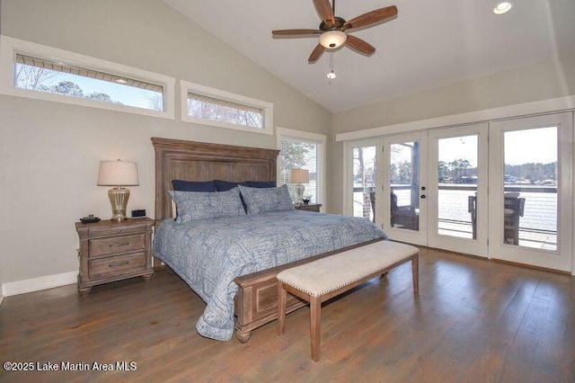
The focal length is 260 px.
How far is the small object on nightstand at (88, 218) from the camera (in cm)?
293.2
